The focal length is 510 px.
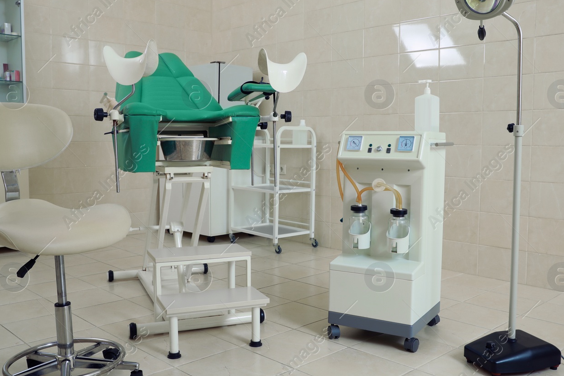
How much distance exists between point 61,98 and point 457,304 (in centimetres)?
350

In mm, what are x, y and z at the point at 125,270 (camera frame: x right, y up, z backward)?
(-1050, -552, -3424)

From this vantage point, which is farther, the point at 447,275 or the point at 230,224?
the point at 230,224

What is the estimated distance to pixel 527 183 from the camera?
313cm

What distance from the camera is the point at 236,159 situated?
250 cm

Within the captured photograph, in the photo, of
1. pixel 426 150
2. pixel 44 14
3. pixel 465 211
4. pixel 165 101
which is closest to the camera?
pixel 426 150

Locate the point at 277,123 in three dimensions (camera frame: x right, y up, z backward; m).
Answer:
(-0.04, 0.59, -4.61)

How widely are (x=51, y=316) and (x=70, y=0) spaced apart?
114 inches

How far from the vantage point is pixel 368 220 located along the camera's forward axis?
236cm

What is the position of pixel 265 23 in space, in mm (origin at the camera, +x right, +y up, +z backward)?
(-151, 1503, -4622)

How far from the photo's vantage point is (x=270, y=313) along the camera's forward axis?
2656mm

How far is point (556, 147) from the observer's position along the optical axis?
9.86 ft

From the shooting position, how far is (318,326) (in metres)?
2.48

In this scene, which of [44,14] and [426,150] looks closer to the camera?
[426,150]

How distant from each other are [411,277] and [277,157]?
0.90 m

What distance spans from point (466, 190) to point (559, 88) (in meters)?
0.83

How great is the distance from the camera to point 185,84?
9.30 feet

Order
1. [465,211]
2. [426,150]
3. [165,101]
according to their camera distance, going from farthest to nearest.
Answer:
[465,211] → [165,101] → [426,150]

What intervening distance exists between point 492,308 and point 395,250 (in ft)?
2.92

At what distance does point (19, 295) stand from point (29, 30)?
2.32 m

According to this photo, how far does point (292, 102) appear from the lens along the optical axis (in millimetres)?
4434

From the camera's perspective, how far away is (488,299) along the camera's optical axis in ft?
9.46

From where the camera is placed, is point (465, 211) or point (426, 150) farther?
point (465, 211)
